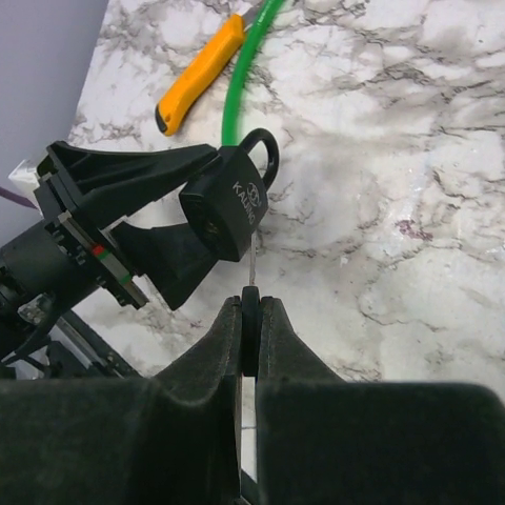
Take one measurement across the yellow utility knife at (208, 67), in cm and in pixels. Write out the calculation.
Real size ≈ 2.7 cm
Edge pixels: (196, 58), (218, 75)
Size in the image = √((218 − 196)² + (75 − 58)²) = 28 px
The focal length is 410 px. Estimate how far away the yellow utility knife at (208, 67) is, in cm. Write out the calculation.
Depth = focal length × real size / size in the image = 410 × 2.7 / 28 = 39.5 cm
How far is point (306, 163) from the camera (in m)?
0.312
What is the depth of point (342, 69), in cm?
30.4
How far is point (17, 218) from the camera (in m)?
0.610
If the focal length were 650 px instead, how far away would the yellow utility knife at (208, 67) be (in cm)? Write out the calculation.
Depth = focal length × real size / size in the image = 650 × 2.7 / 28 = 62.7 cm
